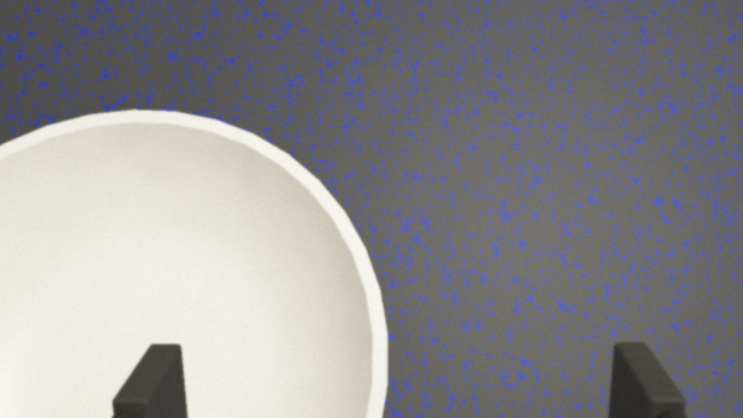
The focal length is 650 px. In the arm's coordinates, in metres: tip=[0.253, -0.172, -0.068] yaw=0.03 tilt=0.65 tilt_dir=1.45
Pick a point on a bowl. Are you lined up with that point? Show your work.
Bowl: at (184, 270)
Spot straight below the gripper: (381, 403)
Offset right in the image ≈ -0.048 m
Offset up in the image ≈ 0.032 m
Image right, in the arm's axes = (cos(yaw), sin(yaw)) = (cos(0.03), sin(0.03)) = (1.000, 0.030)
Image up, in the arm's axes = (-sin(yaw), cos(yaw)) = (-0.030, 1.000)
Move = offset right × image right + offset up × image up = -0.048 × (1.000, 0.030) + 0.032 × (-0.030, 1.000) = (-0.049, 0.031) m
Target = tip + move = (0.253, -0.172) + (-0.049, 0.031) = (0.204, -0.141) m
Distance to move = √((-0.049)² + 0.031²) = 0.058 m
Lined up (within 0.02 m)? 0.058 ≥ 0.02, so no
